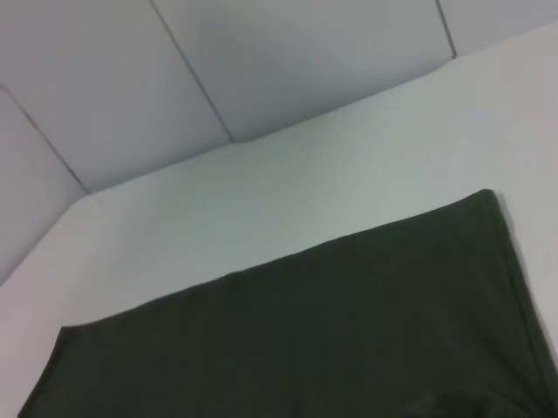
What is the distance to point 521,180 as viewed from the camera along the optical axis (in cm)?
48.4

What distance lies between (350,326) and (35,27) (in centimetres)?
75.8

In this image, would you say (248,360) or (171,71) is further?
(171,71)

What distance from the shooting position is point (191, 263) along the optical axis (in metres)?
0.653

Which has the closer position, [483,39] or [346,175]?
[346,175]

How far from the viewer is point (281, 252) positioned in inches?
22.65

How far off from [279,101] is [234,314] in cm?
44.2

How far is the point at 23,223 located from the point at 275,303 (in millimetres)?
664

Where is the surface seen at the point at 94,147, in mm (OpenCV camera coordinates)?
(-364, -121, 1022)

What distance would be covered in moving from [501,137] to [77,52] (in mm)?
691

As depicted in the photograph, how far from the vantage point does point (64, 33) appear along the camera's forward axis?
875 millimetres

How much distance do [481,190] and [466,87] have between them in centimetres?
24.7

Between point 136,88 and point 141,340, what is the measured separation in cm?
50.1

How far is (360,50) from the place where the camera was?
0.781 m

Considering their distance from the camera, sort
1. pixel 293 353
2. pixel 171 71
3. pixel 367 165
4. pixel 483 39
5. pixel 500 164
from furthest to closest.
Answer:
pixel 171 71, pixel 483 39, pixel 367 165, pixel 500 164, pixel 293 353

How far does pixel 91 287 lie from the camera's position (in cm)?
73.4

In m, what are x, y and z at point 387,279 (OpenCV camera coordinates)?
(0.089, 0.060, 0.457)

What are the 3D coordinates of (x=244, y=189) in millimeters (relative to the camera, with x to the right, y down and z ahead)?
(-57, -30, 760)

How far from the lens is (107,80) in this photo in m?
0.914

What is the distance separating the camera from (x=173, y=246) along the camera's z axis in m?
0.720

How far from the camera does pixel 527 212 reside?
1.467 feet

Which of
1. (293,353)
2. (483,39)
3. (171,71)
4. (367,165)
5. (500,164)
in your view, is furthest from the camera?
(171,71)

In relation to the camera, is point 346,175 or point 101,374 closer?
point 101,374
